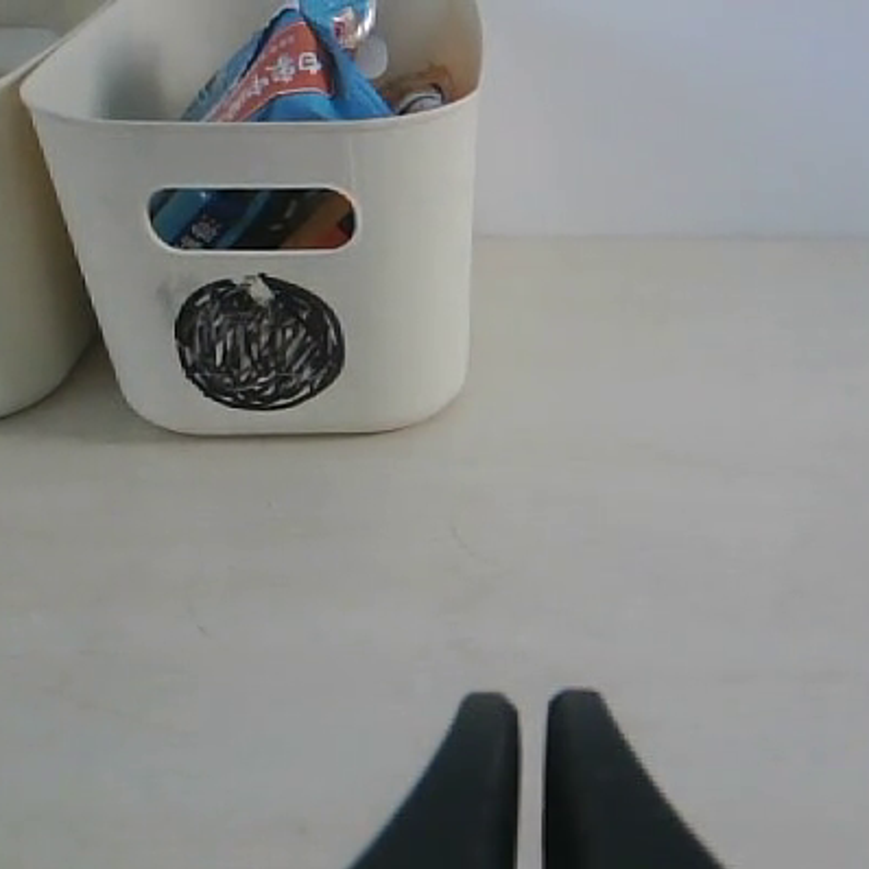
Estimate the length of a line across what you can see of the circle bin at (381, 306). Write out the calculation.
Actual size ≈ 15.7 cm
Edge pixels: (66, 217), (472, 217)
Apparent size = 472 - 66 = 406 px
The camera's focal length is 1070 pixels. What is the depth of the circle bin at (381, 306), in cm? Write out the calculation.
Depth = focal length * actual size / apparent size = 1070 * 15.7 / 406 = 41.4 cm
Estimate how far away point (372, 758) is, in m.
0.331
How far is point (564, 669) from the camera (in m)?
0.364
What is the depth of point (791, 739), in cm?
34.1
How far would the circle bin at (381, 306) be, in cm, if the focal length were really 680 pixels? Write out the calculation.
Depth = focal length * actual size / apparent size = 680 * 15.7 / 406 = 26.3 cm
